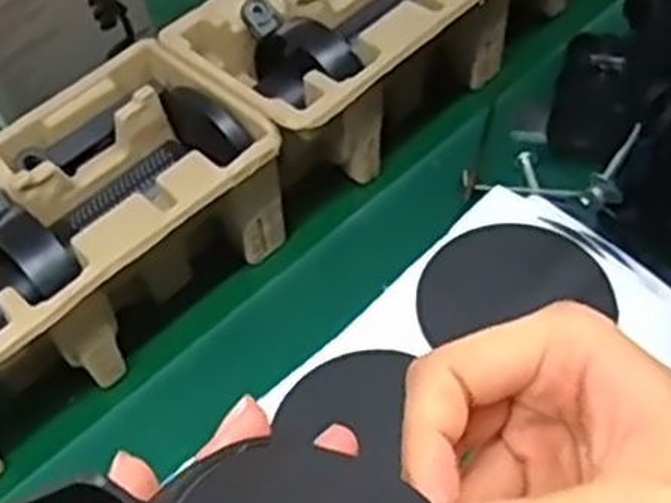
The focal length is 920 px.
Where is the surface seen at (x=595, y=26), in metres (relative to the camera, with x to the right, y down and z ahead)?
(0.189, -0.164, 0.664)

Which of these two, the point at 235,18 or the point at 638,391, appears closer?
the point at 638,391

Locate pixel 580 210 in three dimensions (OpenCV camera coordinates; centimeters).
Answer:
(15.8, -2.7, 59.7)

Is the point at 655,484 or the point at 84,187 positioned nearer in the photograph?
the point at 655,484

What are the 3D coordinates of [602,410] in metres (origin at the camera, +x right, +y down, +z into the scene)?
(0.067, 0.040, 0.236)

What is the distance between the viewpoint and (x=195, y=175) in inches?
21.34

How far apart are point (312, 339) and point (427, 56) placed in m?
0.221

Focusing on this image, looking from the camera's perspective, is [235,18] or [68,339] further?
[235,18]

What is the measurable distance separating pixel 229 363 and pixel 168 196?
143 millimetres

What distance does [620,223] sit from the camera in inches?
22.74

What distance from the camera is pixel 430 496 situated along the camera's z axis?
225mm

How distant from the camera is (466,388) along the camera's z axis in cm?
24.0

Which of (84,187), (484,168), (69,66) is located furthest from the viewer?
(69,66)

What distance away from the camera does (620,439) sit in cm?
23.0

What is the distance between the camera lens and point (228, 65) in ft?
2.082

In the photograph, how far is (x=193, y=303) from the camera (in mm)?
620

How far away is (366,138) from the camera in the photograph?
2.014 feet

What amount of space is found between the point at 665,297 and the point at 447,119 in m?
0.272

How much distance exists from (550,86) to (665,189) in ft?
0.552

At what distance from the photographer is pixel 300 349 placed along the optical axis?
25.18 inches

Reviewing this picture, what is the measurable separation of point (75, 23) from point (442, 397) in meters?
0.569

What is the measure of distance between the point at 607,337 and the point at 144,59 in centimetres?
44.5

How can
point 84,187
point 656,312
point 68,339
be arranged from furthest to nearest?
point 84,187, point 68,339, point 656,312
